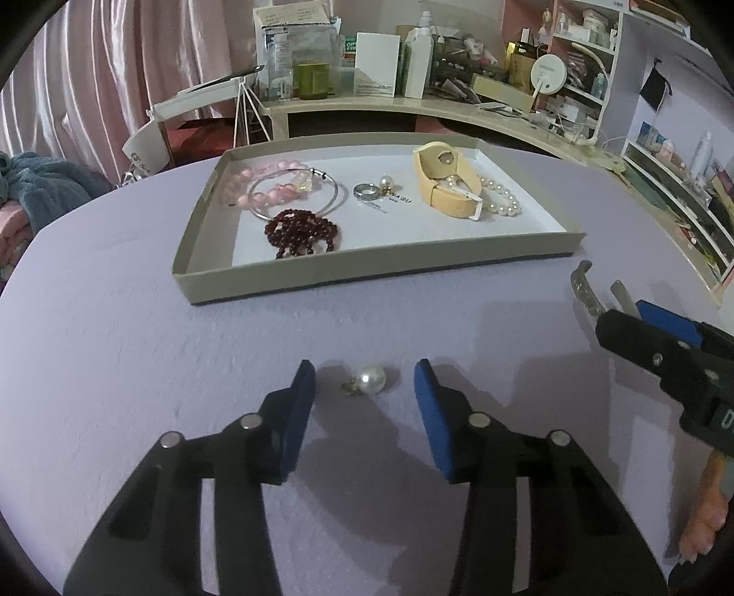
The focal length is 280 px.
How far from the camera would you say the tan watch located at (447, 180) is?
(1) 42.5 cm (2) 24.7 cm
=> (2)
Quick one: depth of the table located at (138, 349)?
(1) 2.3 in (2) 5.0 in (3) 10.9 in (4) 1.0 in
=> (2)
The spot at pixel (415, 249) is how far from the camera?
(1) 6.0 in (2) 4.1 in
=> (1)
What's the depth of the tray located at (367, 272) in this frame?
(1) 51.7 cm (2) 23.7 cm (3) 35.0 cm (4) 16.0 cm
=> (4)
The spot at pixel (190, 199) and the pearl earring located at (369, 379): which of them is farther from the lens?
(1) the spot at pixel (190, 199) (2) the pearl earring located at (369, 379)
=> (1)
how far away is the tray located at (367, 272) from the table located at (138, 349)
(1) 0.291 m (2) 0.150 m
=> (2)
